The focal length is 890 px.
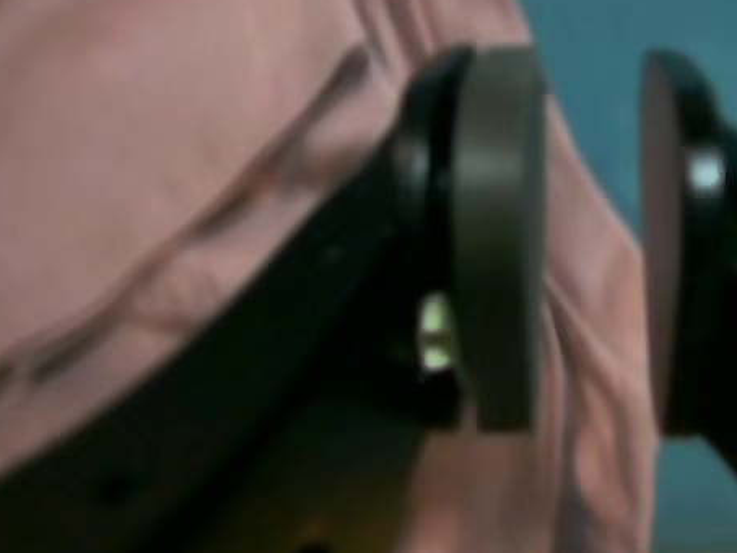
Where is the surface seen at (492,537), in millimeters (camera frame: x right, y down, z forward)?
(29, 58, 208)

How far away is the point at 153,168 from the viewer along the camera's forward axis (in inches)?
8.88

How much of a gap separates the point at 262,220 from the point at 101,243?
45 millimetres

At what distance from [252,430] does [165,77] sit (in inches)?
6.74

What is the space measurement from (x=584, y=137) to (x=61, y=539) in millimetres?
155

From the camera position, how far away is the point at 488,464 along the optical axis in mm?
206

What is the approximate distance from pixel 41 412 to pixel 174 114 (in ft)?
0.281

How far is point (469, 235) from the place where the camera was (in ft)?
0.290

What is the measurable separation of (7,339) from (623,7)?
17.3 cm

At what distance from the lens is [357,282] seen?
0.265 ft

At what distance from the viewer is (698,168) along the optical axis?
82mm

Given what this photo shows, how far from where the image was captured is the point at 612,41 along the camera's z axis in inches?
7.36

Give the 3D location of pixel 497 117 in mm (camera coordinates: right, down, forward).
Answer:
(13, -16, 90)

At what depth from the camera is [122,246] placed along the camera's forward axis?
0.764 ft

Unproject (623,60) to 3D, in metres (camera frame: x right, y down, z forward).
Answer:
(0.056, -0.047, 0.187)

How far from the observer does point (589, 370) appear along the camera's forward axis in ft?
0.621

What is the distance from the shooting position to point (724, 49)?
0.177 metres
